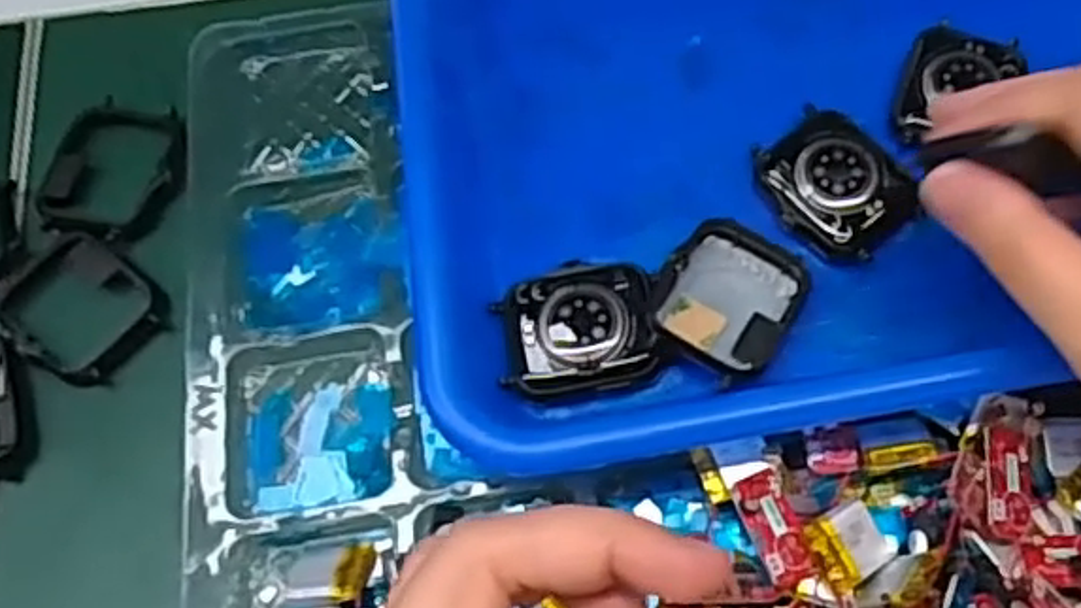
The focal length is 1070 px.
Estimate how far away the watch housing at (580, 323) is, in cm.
29.3
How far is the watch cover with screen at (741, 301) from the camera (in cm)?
29.6
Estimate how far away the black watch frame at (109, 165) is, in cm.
33.1
